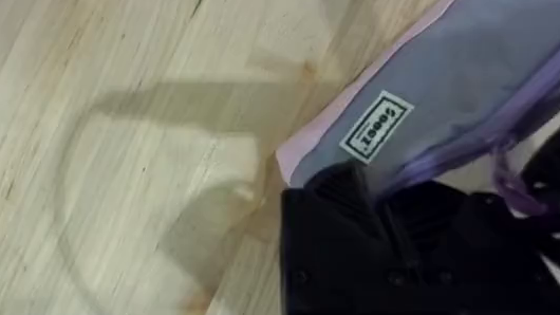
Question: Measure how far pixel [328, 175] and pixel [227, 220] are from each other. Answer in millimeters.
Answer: approx 107 millimeters

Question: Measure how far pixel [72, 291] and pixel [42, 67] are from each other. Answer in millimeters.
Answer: approx 145 millimeters

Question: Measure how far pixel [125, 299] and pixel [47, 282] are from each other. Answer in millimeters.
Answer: approx 50 millimeters

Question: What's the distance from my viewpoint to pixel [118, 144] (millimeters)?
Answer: Maybe 250 millimeters.

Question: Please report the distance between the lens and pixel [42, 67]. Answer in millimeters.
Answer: It's 245 millimeters away.

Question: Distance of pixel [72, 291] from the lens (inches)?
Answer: Looks like 9.7 inches.

